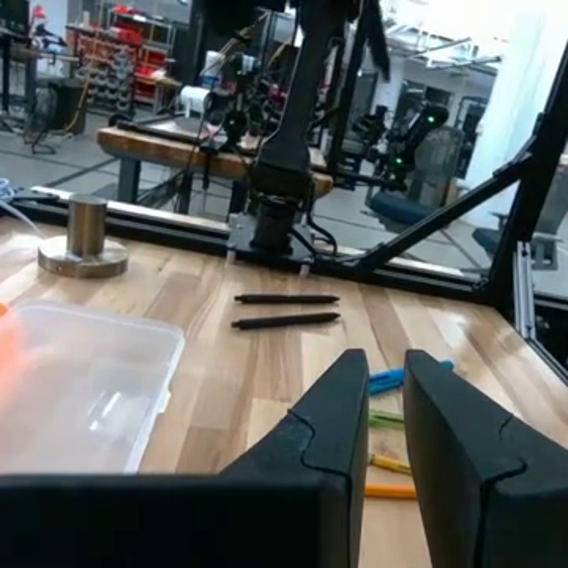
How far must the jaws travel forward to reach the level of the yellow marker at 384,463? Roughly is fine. Roughly 22 cm.
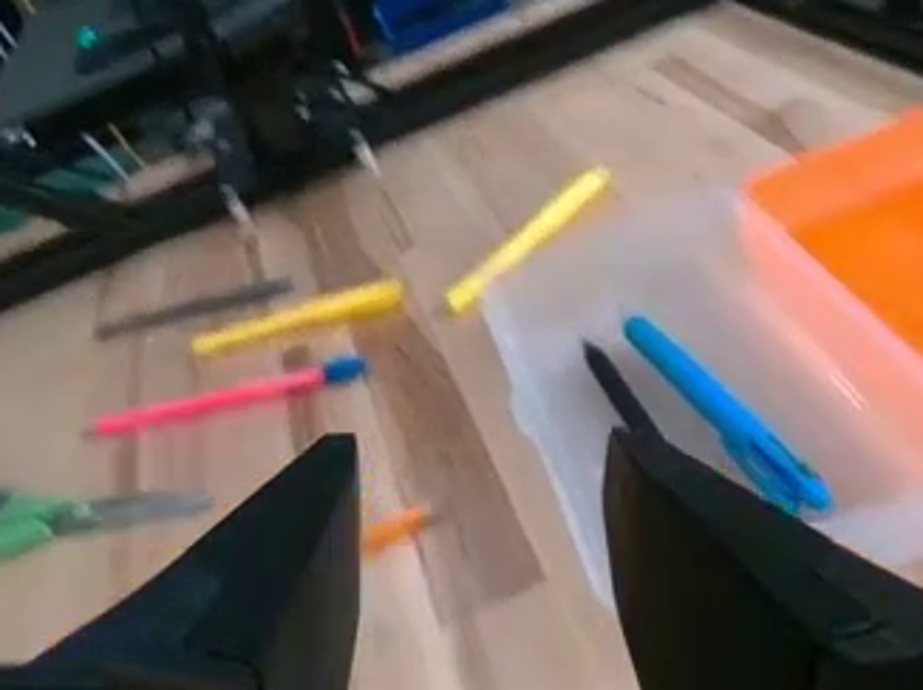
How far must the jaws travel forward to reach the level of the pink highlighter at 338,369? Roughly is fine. Roughly 35 cm.
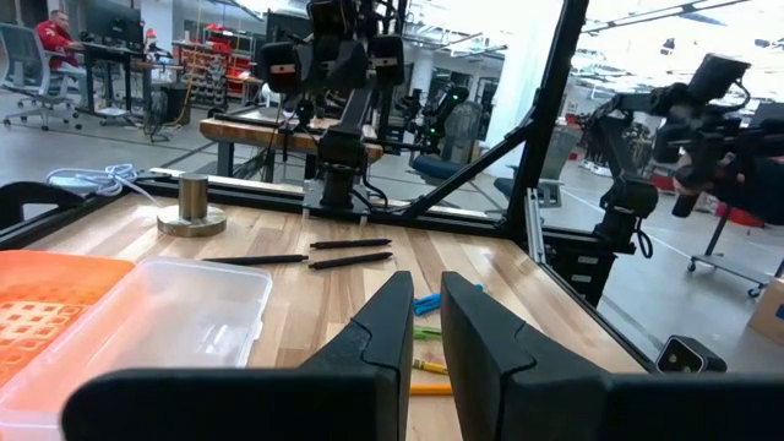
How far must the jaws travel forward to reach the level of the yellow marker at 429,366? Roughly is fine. Roughly 22 cm.
